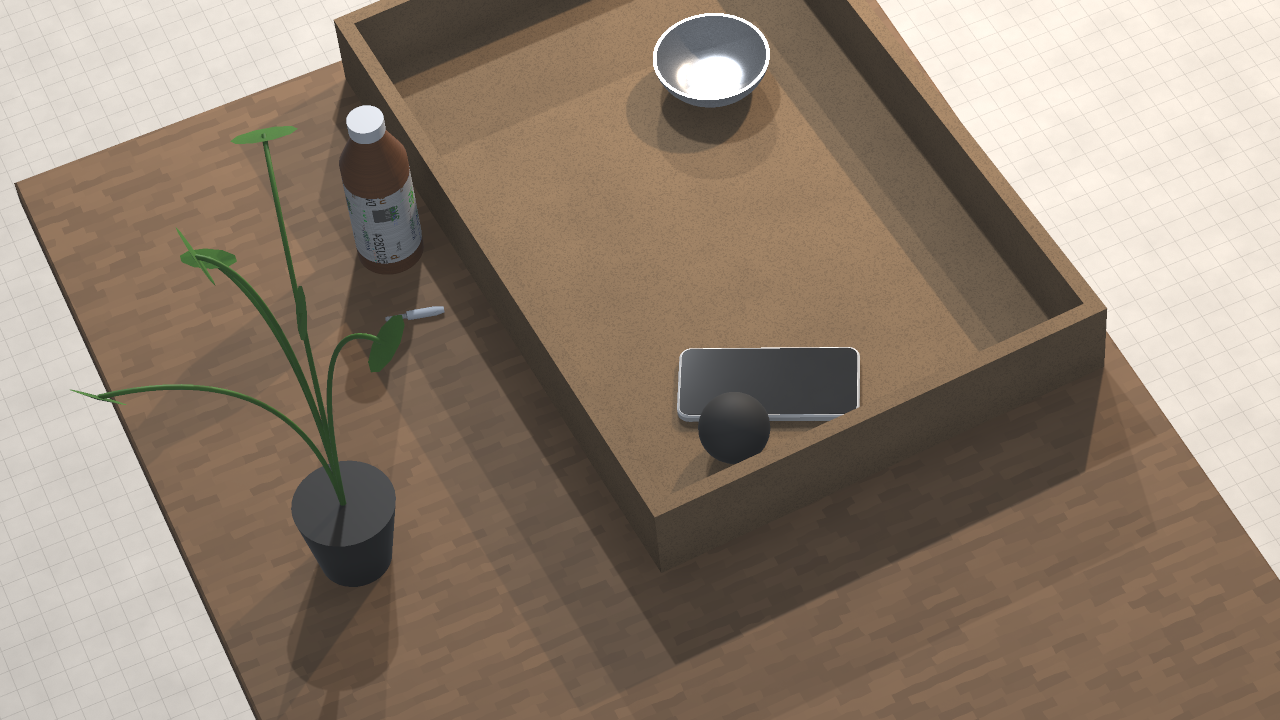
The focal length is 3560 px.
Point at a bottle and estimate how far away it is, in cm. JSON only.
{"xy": [379, 195], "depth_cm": 287.9}
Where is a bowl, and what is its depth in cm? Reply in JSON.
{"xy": [711, 59], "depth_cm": 307.2}
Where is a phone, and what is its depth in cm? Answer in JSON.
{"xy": [772, 380], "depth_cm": 284.9}
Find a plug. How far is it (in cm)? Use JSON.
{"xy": [421, 313], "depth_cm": 292.3}
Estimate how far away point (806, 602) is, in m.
2.729
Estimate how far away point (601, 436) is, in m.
2.750
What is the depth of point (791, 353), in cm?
286.4
